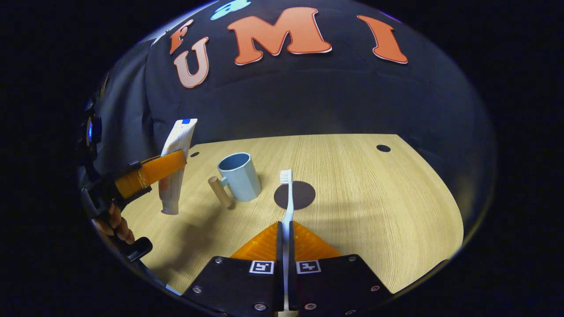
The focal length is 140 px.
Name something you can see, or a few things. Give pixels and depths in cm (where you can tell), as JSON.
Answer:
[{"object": "toothpaste tube", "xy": [172, 191]}, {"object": "toothbrush", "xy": [290, 200]}, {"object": "blue cup", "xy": [240, 176], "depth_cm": 26.9}]

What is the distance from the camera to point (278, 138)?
587 mm

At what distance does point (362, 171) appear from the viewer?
1.132 feet

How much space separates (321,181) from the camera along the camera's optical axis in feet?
1.12

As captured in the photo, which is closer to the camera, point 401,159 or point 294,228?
point 294,228

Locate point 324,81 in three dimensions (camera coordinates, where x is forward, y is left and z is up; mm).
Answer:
(392, -139, 313)

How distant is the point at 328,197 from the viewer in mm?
296

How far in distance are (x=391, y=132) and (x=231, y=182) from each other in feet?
2.01

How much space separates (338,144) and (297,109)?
21.0 centimetres

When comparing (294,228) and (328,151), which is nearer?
(294,228)

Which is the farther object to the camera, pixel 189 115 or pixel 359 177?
pixel 189 115

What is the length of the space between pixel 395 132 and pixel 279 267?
641mm

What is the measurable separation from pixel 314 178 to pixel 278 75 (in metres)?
0.41

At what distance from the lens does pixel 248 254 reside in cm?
8.0

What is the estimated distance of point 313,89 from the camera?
42.7 cm

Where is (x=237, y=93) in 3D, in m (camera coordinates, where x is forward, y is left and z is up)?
(0.500, 0.191, 0.321)

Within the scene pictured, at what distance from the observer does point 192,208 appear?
0.30 meters

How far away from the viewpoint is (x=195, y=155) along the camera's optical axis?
59.4 centimetres
